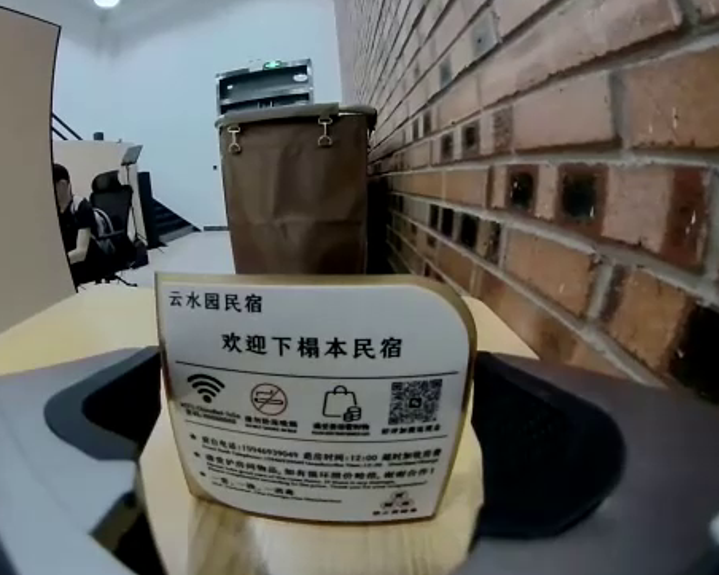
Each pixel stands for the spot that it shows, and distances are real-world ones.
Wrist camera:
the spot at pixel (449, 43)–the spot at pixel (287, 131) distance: 15 inches
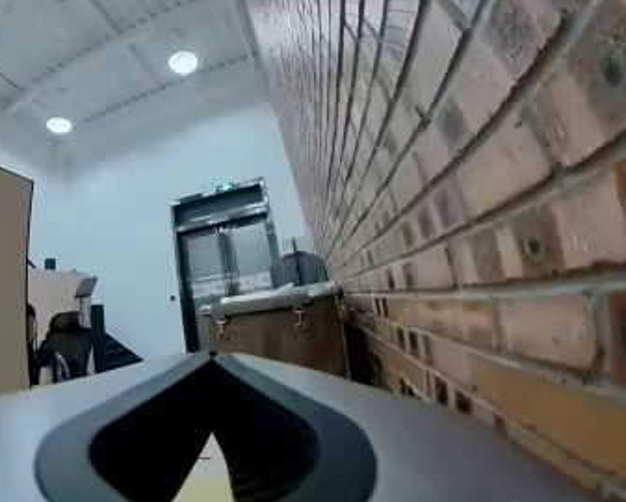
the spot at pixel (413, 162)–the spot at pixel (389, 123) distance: 3 inches
